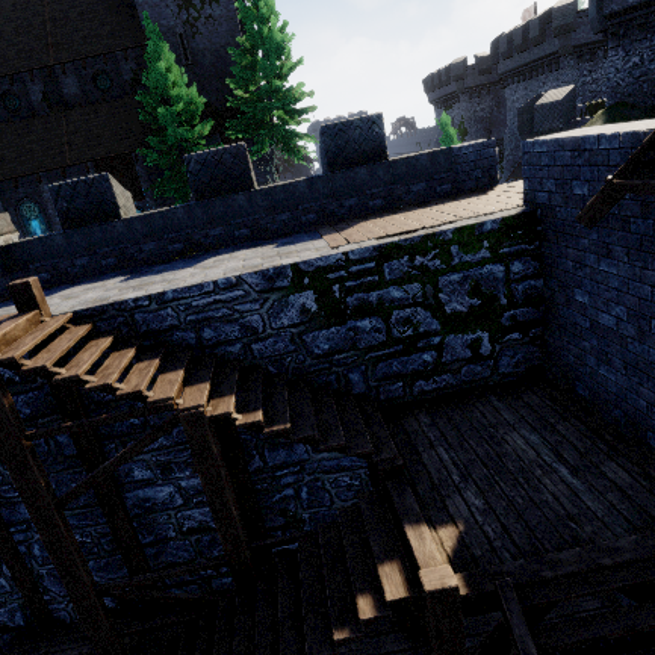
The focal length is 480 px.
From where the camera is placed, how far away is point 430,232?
7.77 meters

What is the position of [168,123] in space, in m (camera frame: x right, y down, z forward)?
(-8.34, -10.68, 25.00)

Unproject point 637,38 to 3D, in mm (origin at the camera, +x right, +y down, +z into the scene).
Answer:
(12453, -11648, 20438)

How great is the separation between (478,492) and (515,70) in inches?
1824

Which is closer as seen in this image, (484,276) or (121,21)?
(484,276)

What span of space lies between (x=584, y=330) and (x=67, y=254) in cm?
1000

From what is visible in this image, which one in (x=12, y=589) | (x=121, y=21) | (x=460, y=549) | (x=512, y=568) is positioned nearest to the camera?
(x=512, y=568)

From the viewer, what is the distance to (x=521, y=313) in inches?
322

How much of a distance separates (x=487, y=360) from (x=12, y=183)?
3075 cm

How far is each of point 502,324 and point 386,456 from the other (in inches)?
125

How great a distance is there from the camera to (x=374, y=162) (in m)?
10.8

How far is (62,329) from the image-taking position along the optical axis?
278 inches

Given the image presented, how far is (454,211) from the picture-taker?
29.2 feet

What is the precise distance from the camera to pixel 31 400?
25.0 feet

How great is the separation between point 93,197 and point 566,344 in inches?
379

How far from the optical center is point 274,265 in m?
7.71

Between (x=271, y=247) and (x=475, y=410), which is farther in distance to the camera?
(x=271, y=247)

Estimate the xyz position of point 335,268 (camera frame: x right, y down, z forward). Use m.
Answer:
(0.10, -0.91, 7.54)

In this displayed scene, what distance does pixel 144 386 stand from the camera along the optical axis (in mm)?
5982

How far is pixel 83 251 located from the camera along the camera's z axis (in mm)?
10299

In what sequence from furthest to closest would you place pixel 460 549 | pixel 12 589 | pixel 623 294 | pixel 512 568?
1. pixel 12 589
2. pixel 623 294
3. pixel 460 549
4. pixel 512 568

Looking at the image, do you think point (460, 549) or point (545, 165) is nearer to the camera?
point (460, 549)

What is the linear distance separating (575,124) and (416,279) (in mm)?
20445
